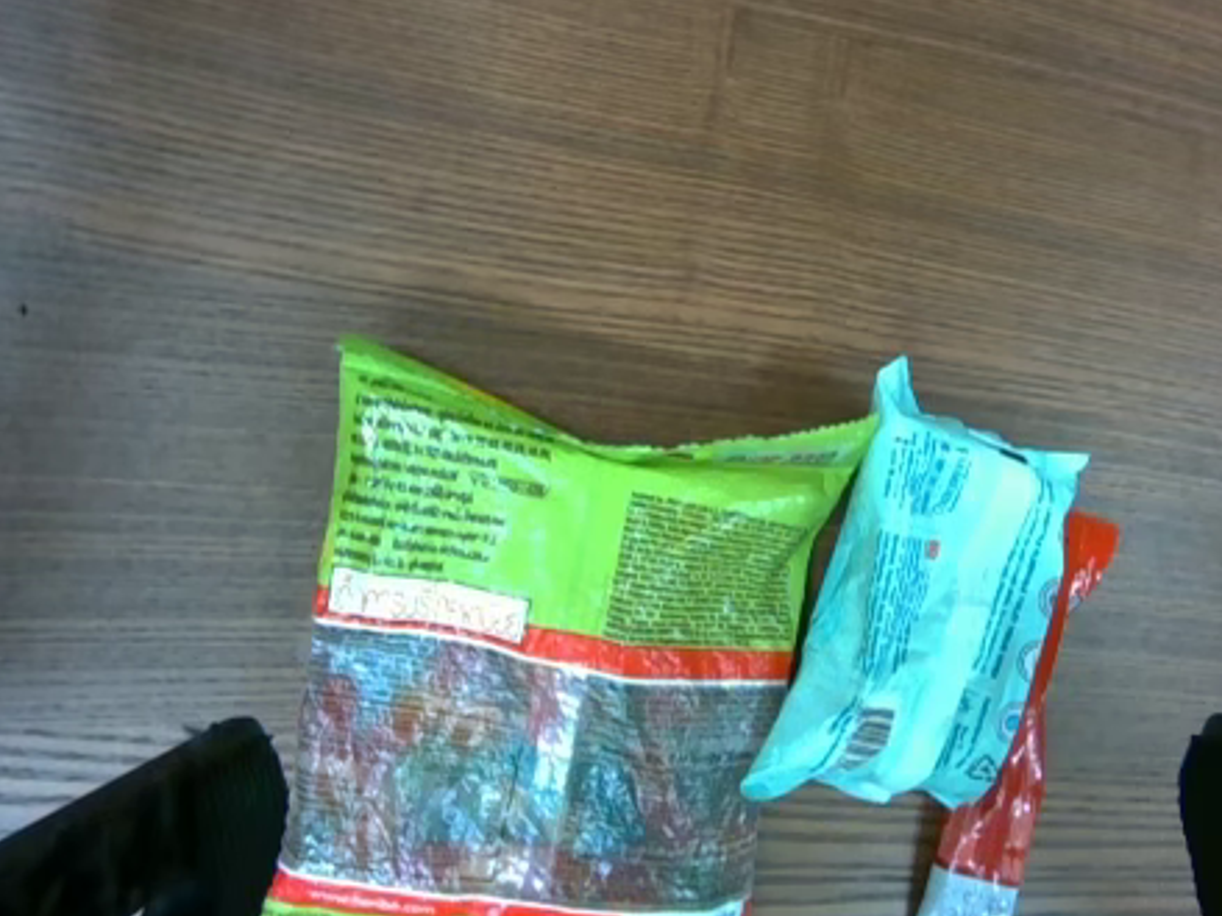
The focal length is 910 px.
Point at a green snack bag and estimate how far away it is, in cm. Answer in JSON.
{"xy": [558, 597], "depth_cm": 23.0}
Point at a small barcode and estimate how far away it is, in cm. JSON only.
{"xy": [867, 739], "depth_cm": 24.6}
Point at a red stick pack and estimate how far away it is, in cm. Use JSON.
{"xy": [986, 845], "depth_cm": 28.3}
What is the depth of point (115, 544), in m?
0.228
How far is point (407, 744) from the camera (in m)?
0.230
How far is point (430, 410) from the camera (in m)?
0.221
